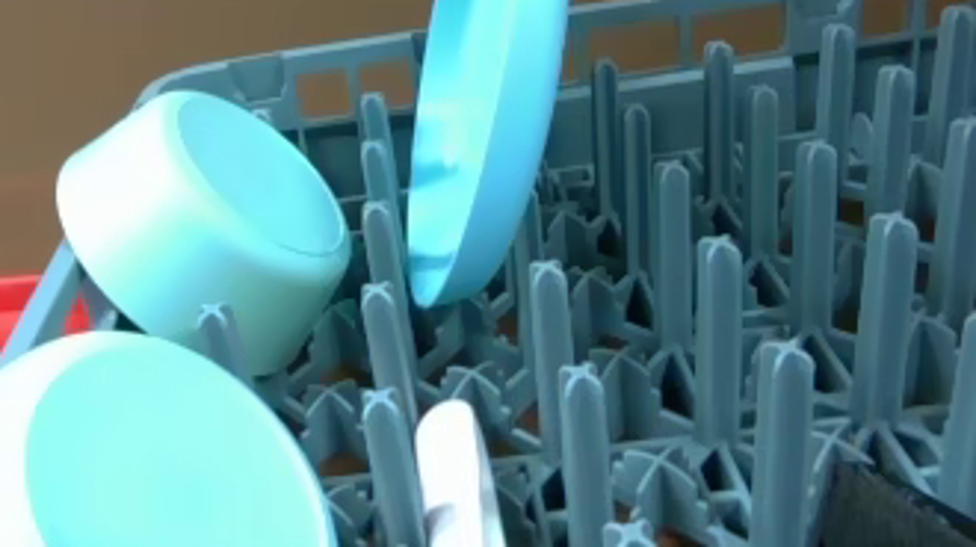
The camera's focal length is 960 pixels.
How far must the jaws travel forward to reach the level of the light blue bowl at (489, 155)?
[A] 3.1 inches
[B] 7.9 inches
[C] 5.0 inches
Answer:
[B] 7.9 inches
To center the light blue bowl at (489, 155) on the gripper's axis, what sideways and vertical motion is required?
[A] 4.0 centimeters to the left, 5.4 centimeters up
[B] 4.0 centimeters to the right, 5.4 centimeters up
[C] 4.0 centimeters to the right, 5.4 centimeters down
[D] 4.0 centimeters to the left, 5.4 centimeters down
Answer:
[C] 4.0 centimeters to the right, 5.4 centimeters down
